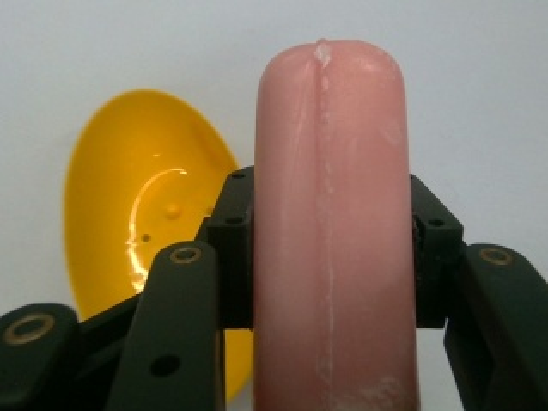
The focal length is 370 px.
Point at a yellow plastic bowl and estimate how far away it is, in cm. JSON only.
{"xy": [145, 196], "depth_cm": 17.0}
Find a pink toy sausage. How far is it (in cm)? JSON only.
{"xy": [330, 172], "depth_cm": 7.5}
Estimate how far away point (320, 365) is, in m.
0.070
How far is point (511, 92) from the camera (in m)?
0.232
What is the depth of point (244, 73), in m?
0.225
